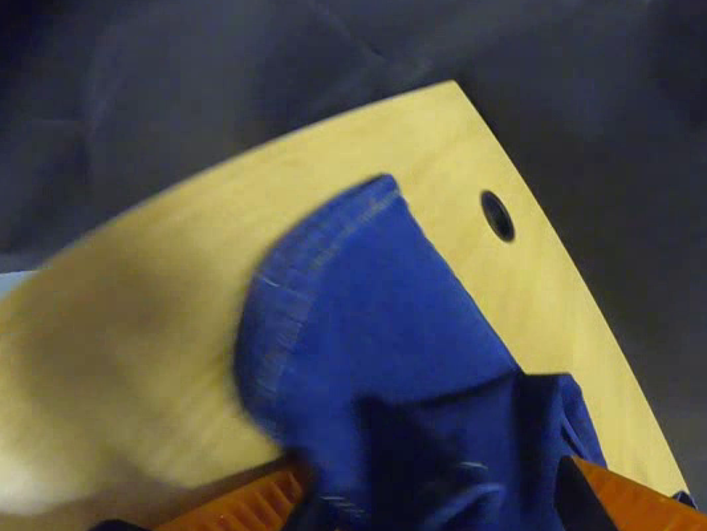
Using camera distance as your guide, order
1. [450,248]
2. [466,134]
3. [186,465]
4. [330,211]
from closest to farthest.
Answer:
[186,465] < [330,211] < [450,248] < [466,134]

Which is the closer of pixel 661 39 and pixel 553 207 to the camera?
pixel 661 39

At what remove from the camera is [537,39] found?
0.384 m

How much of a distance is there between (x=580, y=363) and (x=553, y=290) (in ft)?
0.325

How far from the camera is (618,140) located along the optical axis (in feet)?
1.328

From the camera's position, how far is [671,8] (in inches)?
10.66

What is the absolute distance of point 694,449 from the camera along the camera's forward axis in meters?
0.577

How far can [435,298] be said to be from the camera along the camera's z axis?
0.249 m

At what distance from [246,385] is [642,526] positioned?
139 millimetres

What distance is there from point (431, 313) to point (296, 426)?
0.119 metres

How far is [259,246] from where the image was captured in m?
0.184

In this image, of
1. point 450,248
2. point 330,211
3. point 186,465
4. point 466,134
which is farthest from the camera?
point 466,134

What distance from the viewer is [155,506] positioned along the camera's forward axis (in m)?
0.102

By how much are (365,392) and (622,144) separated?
441 millimetres

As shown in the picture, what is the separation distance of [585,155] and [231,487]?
0.514m

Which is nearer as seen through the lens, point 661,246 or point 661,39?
point 661,39

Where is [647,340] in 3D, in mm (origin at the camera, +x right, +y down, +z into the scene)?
(447, 130, 528)

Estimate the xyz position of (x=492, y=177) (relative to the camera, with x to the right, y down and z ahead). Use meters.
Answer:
(0.149, -0.112, 0.439)

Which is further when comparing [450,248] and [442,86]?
[442,86]

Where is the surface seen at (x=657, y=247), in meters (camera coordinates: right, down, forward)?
(0.388, -0.032, 0.446)

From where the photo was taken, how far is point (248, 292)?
168 mm

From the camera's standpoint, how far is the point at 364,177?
271 mm

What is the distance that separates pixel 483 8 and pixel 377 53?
0.459 ft
